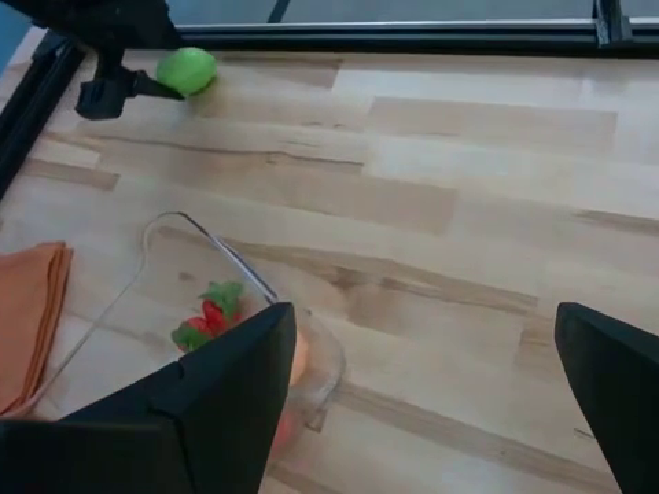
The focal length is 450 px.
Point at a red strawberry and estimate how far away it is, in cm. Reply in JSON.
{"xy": [216, 321], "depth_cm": 38.0}
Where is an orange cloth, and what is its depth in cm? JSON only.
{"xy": [3, 362], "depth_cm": 47.1}
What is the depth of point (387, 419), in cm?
33.3
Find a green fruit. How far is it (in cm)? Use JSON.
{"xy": [186, 69], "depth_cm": 50.0}
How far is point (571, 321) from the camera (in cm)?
10.0
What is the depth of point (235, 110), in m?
0.506
